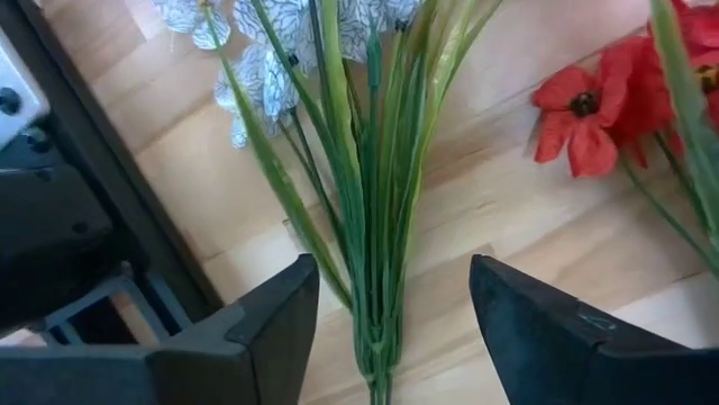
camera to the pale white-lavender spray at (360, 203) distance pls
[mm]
The pale white-lavender spray at (360, 203) sits about 127 mm away.
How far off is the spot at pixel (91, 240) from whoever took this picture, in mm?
I'd estimate 125 mm.
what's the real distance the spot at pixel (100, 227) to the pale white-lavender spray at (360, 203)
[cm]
roughly 9.2 cm
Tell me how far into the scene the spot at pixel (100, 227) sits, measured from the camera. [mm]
It's 127 mm away.
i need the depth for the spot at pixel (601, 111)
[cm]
Looks like 11.4 cm.
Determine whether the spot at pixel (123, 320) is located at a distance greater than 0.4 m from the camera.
No.
